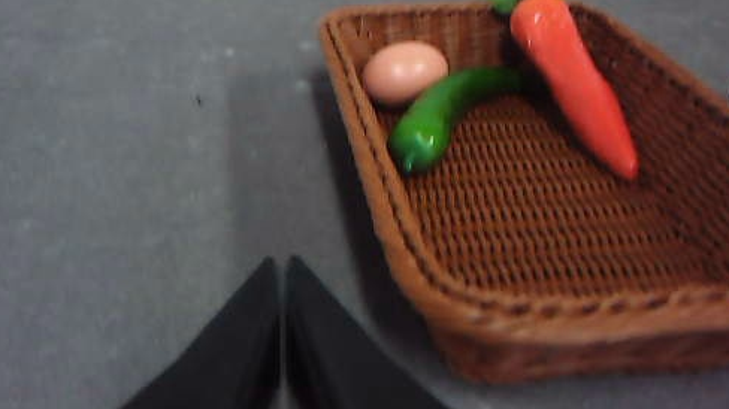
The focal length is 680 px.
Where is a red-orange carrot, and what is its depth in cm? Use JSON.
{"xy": [546, 33], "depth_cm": 42.5}
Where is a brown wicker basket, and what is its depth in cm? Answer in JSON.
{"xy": [543, 267], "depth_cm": 31.8}
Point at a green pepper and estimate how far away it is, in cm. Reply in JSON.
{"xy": [419, 138], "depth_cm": 36.6}
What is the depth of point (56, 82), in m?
0.519
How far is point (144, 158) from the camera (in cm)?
42.5
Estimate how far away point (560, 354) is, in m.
0.251
